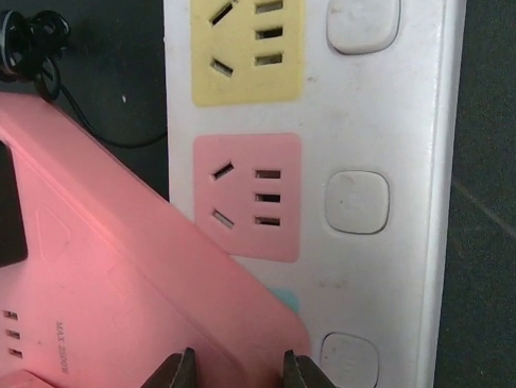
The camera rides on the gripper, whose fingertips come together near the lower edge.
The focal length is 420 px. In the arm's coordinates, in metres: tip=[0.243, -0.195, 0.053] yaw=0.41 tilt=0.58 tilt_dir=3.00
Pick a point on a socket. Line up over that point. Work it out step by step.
Socket: pixel (247, 16)
Going straight down, the gripper lands at: (240, 376)
Error right in the picture ≈ -0.007 m
Error up in the picture ≈ 0.084 m
Picture right, in the arm's axes = (cos(yaw), sin(yaw)) = (cos(0.41), sin(0.41)) = (0.917, 0.399)
Picture up, in the arm's axes = (-sin(yaw), cos(yaw)) = (-0.399, 0.917)
Move = error right × picture right + error up × picture up = -0.007 × (0.917, 0.399) + 0.084 × (-0.399, 0.917) = (-0.040, 0.074) m
Goal = tip + move = (0.243, -0.195) + (-0.040, 0.074) = (0.203, -0.121) m
Length of the move = √((-0.040)² + 0.074²) = 0.084 m
Lined up to begin with (within 0.02 m)? 0.084 ≥ 0.02, so no
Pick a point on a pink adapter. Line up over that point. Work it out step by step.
Pink adapter: pixel (120, 287)
Going straight down, the gripper lands at: (240, 376)
Error right in the picture ≈ -0.029 m
Error up in the picture ≈ 0.019 m
Picture right, in the arm's axes = (cos(yaw), sin(yaw)) = (cos(0.41), sin(0.41)) = (0.917, 0.399)
Picture up, in the arm's axes = (-sin(yaw), cos(yaw)) = (-0.399, 0.917)
Move = error right × picture right + error up × picture up = -0.029 × (0.917, 0.399) + 0.019 × (-0.399, 0.917) = (-0.034, 0.006) m
Goal = tip + move = (0.243, -0.195) + (-0.034, 0.006) = (0.209, -0.189) m
Length of the move = √((-0.034)² + 0.006²) = 0.035 m
Lined up to begin with (within 0.02 m)? 0.035 ≥ 0.02, so no
